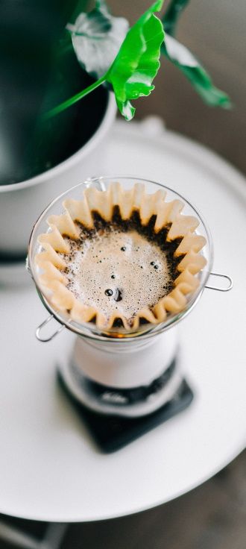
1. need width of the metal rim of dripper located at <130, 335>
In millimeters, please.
about 108 millimeters
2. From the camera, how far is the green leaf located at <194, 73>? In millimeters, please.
about 669 millimeters
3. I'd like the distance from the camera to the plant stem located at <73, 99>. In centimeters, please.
about 62.1 centimeters
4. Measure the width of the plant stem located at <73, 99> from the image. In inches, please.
about 0.2 inches
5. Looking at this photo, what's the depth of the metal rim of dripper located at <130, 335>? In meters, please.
about 0.567 meters
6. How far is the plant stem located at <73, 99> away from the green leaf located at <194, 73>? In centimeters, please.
about 10.1 centimeters
